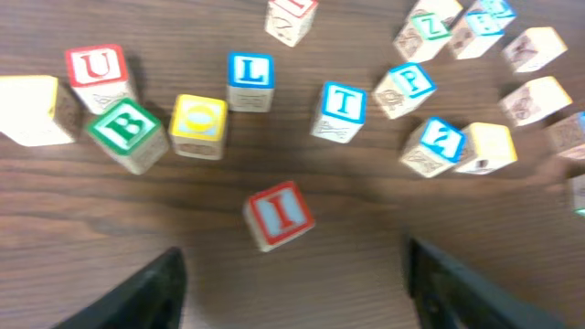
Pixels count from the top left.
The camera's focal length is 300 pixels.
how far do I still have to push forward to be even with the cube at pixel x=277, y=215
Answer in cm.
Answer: About 7.0 cm along the axis.
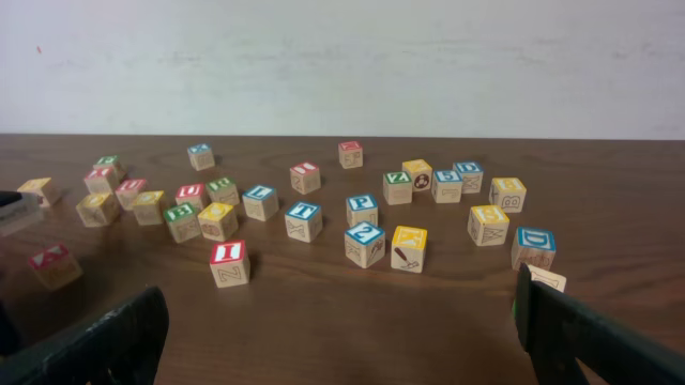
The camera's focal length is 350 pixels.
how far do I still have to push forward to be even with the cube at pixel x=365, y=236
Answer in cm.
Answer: About 21.5 cm along the axis.
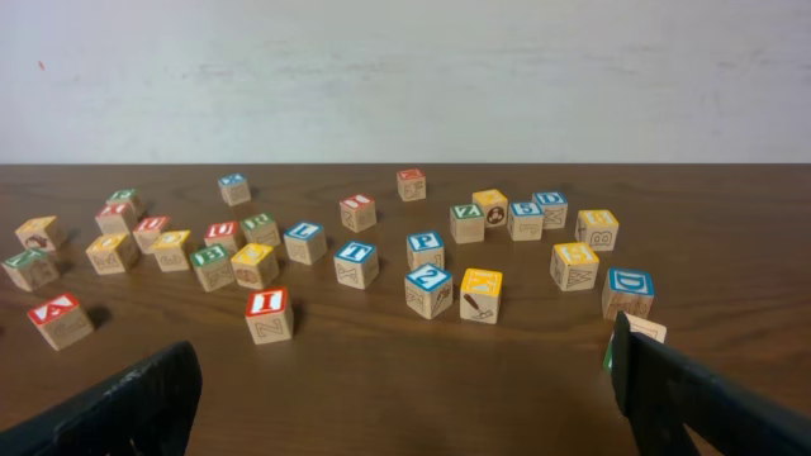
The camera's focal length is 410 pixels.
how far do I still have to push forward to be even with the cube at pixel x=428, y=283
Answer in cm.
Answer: About 21.3 cm along the axis.
